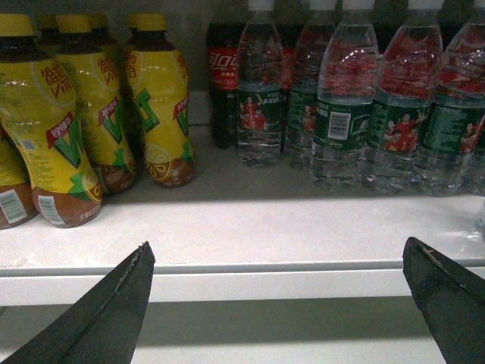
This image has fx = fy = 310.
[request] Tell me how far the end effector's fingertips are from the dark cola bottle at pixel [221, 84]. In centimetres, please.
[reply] 40.2 centimetres
